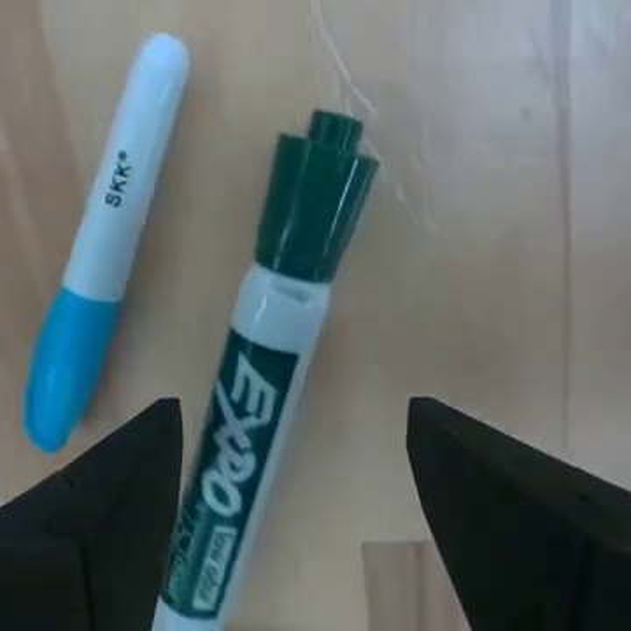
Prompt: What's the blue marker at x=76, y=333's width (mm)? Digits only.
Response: 12

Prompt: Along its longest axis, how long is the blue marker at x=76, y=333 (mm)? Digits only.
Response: 88

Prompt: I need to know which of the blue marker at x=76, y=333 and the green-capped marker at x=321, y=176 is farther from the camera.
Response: blue marker

